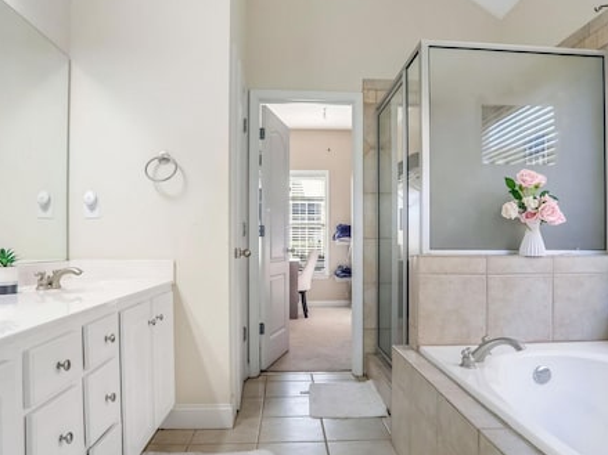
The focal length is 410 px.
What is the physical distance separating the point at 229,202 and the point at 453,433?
1.48m

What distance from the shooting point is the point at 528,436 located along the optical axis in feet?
3.29

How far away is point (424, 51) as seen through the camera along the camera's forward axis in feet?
6.79

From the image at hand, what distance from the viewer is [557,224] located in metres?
1.97

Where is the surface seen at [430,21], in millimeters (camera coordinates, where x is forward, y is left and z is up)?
(3049, -940, 1520)

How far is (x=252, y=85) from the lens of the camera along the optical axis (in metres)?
3.00

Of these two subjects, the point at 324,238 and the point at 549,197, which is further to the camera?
the point at 324,238

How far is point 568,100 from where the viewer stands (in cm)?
207

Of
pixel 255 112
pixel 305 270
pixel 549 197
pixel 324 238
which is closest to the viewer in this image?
pixel 549 197

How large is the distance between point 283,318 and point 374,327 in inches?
34.6

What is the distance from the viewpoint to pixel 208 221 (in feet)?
7.07

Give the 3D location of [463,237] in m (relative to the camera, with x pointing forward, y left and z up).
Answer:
(2.01, -0.80, -0.05)

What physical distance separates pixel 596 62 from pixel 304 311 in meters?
4.17

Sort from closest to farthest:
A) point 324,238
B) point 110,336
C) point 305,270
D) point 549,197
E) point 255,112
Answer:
point 110,336, point 549,197, point 255,112, point 305,270, point 324,238

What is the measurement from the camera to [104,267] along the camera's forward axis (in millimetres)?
2087

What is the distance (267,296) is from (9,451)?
2314 mm

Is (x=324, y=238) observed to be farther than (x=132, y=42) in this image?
Yes

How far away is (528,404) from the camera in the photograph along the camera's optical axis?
5.17 feet

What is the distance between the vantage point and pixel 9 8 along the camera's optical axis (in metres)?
1.80

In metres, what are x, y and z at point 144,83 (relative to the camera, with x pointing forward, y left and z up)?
(2.19, 0.81, 0.74)

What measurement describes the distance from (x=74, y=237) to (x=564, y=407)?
2.39 m

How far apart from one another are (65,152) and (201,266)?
876 mm
